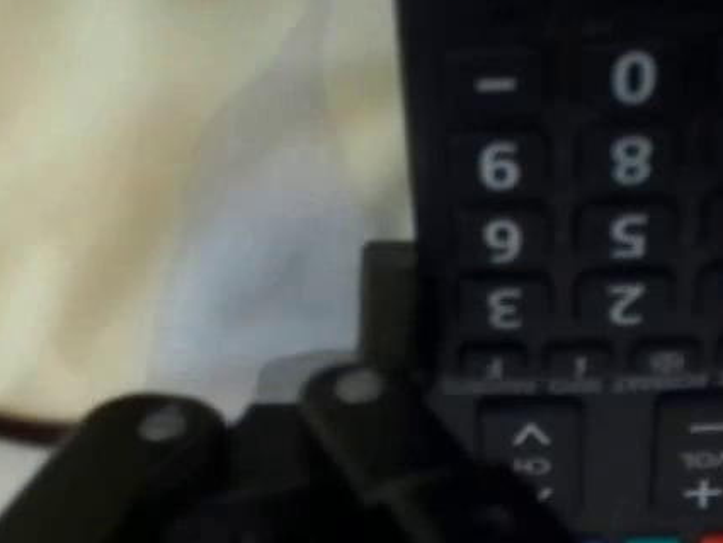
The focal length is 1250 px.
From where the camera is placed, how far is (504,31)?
5.20 inches

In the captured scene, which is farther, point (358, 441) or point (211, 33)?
point (211, 33)

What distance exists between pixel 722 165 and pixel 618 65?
0.017m

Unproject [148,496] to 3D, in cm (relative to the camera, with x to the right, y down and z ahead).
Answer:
(-1.8, 1.9, 10.8)

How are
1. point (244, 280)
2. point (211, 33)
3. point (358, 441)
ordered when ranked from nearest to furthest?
point (358, 441) < point (211, 33) < point (244, 280)

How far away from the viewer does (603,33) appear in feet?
0.430

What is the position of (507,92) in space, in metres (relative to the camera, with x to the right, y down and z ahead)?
(0.016, -0.020, 0.136)

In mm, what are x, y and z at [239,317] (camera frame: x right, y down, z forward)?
(-22, 8, 221)

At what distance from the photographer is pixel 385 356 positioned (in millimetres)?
133

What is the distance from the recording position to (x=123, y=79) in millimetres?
197

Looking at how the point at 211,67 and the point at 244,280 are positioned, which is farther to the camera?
the point at 244,280

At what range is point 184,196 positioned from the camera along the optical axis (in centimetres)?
20.8

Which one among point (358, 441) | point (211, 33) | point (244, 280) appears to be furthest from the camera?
point (244, 280)

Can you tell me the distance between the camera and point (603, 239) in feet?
0.478

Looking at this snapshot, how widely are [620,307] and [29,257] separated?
10.8 cm

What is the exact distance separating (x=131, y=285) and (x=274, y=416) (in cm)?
9.4

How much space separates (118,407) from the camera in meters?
0.120

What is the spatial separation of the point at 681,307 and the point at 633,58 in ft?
0.110

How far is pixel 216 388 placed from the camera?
0.229m

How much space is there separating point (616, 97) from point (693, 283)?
0.087ft

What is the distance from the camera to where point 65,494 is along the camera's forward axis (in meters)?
0.108

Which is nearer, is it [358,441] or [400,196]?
[358,441]

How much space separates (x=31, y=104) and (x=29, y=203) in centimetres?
1.8
